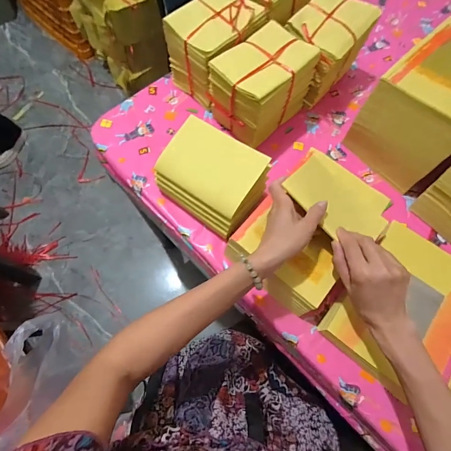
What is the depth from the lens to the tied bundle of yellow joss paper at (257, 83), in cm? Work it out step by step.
Opposite edges: (218, 122), (309, 43)
Actual size across the line of sight ≈ 23.4 cm
Size in the image = √((309 − 218)² + (122 − 43)²) = 121 px
Focal length ≈ 290 px
Depth = focal length × actual size / size in the image = 290 × 23.4 / 121 = 56.1 cm
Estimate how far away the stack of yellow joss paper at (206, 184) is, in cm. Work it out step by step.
Opposite edges: (169, 141), (256, 205)
Actual size across the line of sight ≈ 18.7 cm
Size in the image = √((256 − 169)² + (205 − 141)²) = 108 px
Depth = focal length × actual size / size in the image = 290 × 18.7 / 108 = 50.2 cm
